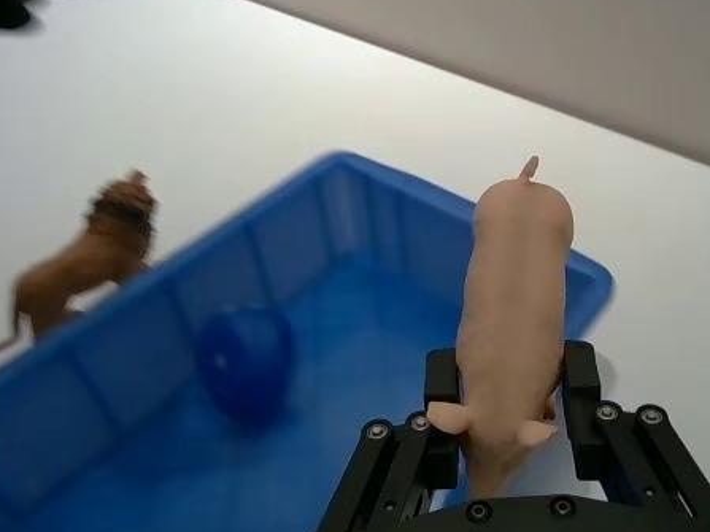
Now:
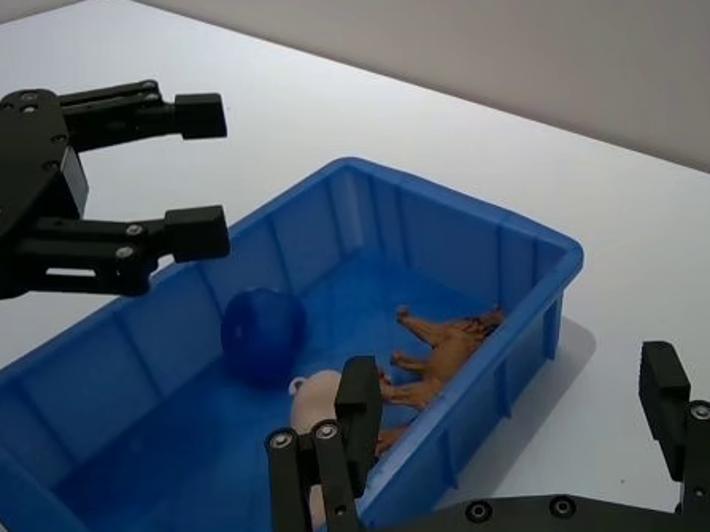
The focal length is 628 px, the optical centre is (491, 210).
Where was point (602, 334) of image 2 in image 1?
[624, 364]
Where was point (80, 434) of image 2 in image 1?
[20, 484]
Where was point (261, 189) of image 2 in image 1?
[241, 177]
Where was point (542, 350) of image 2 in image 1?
hidden
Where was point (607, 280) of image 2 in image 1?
[628, 298]
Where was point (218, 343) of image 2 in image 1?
[189, 367]
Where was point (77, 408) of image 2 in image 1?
[15, 456]
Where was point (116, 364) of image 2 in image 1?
[65, 401]
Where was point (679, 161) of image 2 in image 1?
[701, 160]
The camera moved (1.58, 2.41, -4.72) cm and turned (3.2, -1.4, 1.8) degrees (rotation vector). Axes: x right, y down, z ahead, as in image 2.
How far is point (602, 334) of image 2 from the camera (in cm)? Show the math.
Match in image 1: (624, 364)
Lens distortion: small
With the camera's turn undone = (624, 364) rotated by (-3.2, 1.4, -1.8) degrees = (648, 398)
Disparity in y = 398 - 334 = 64 px
Pixels from centre = 398 - 210 = 188 px
Depth = (focal length * move down - pixels from centre * move ahead) / disparity = (628 * 2.41 - 188 * (-4.72)) / 64 = (1513.48 - (-887.36)) / 64 = 2400.84 / 64 = 37.5 cm
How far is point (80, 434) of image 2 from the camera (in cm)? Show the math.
Match in image 1: (20, 484)
Lens distortion: small
With the camera's turn undone = (20, 484) rotated by (-3.2, 1.4, -1.8) degrees = (41, 536)
Disparity in y = 536 - 434 = 102 px
Pixels from centre = 536 - 210 = 326 px
Depth = (focal length * move down - pixels from centre * move ahead) / disparity = (628 * 2.41 - 326 * (-4.72)) / 102 = (1513.48 - (-1538.72)) / 102 = 3052.2 / 102 = 29.9 cm
